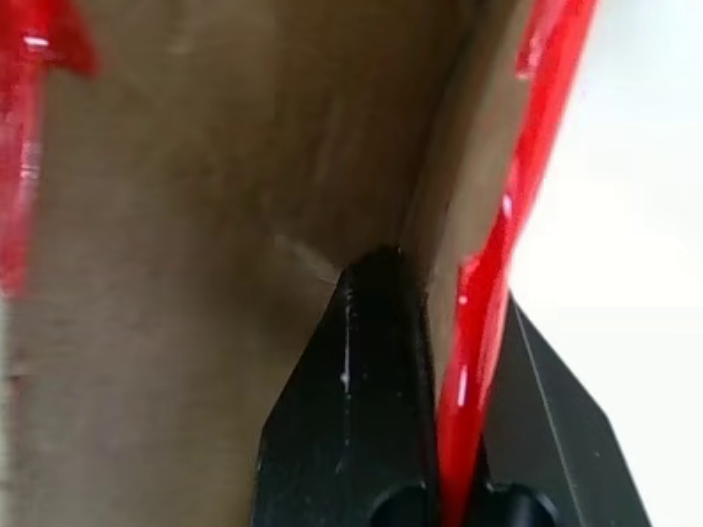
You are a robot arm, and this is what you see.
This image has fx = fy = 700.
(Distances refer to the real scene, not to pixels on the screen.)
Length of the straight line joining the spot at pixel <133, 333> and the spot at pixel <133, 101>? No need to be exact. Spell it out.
Three centimetres
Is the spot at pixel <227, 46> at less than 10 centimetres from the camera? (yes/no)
Yes
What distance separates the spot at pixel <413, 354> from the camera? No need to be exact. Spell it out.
Seven centimetres
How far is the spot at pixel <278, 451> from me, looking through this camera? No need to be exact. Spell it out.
Six centimetres
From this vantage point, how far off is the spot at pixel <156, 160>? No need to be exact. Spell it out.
Eight centimetres
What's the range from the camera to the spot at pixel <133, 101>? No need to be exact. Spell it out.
Seven centimetres
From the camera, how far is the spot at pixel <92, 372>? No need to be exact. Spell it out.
Eight centimetres
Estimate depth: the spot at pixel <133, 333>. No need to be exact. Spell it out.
Eight centimetres
